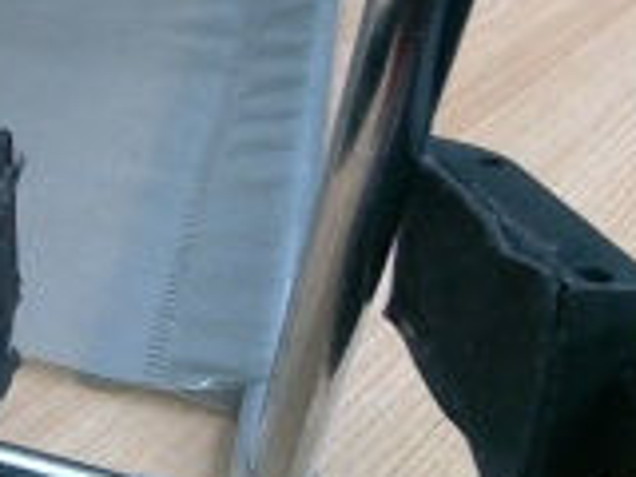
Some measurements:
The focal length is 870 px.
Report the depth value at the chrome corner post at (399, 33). 3.2 in.
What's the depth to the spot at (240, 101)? 9.8 in.
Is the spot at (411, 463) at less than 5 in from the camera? No.
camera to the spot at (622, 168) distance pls 10.4 in.
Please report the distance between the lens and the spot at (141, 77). 9.7 in.
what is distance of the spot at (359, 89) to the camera 3.4 in.
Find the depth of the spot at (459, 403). 3.7 in.
